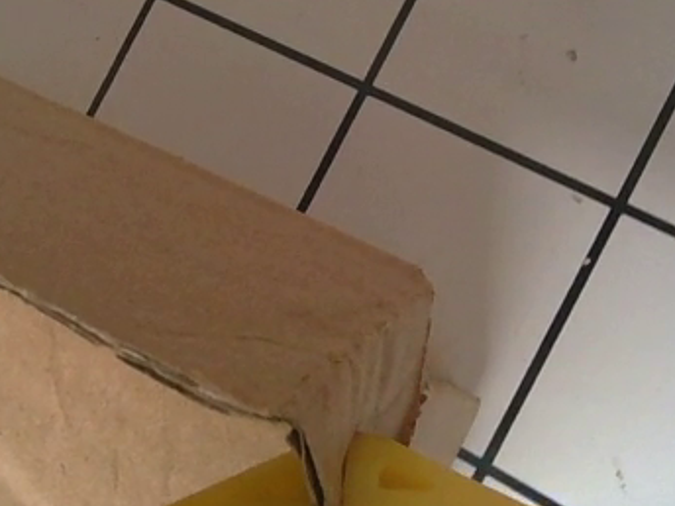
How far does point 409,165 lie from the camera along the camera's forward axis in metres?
0.282

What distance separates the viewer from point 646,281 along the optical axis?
26.2 centimetres

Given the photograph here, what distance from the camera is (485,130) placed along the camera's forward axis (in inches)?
10.91

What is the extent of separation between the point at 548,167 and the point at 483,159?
22mm

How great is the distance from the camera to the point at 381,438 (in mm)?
94

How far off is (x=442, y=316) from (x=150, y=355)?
20.4cm

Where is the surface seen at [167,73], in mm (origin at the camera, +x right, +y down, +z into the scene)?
(-68, -72, 307)

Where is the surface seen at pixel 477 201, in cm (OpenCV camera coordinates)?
(5.0, -1.9, 27.6)

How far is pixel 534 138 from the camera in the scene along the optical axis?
273 mm

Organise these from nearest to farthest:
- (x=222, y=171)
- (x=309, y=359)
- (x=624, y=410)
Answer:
1. (x=309, y=359)
2. (x=624, y=410)
3. (x=222, y=171)

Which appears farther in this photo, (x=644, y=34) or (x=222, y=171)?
(x=222, y=171)

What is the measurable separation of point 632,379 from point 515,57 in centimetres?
11.8

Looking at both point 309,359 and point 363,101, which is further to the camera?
point 363,101

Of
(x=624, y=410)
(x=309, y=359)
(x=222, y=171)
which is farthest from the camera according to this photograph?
(x=222, y=171)

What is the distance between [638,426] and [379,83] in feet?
0.487

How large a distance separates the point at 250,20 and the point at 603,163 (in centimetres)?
14.4

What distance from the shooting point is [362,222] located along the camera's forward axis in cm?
28.5

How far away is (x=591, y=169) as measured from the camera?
26.8cm

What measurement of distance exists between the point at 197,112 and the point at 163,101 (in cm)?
1.6

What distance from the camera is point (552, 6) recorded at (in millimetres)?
275

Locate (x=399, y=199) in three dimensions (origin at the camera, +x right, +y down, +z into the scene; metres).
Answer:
(0.022, -0.020, 0.282)

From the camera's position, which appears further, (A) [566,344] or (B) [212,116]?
(B) [212,116]

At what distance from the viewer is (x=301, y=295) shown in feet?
0.322
